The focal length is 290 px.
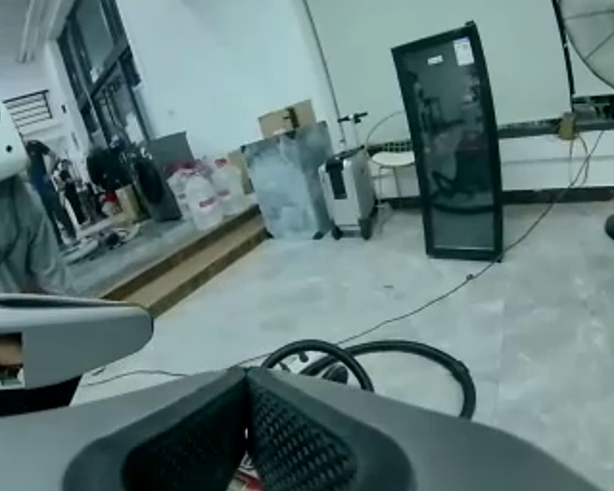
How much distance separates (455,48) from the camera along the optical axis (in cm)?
102.4

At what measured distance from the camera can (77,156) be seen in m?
5.219

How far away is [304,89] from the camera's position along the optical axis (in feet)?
7.244

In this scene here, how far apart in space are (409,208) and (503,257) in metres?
0.981

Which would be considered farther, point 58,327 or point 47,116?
point 47,116

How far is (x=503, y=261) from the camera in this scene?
4.415 ft

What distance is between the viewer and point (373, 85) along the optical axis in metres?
2.132

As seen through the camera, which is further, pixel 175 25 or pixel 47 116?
pixel 47 116

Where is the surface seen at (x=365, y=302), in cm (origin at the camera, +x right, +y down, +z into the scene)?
(27.8, 26.5, 136.2)

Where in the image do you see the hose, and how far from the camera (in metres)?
[415,350], 1.011 metres

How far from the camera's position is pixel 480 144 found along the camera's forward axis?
116.9cm

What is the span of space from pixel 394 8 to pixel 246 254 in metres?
2.200

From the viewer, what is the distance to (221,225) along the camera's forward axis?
2.468 m

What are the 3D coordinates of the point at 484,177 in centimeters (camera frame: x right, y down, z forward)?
(81.4, -29.4, 122.8)

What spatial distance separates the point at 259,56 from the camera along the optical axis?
7.260 ft

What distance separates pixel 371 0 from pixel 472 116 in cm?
145.7

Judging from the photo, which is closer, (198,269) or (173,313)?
(173,313)

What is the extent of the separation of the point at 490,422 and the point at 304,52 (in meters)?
2.491
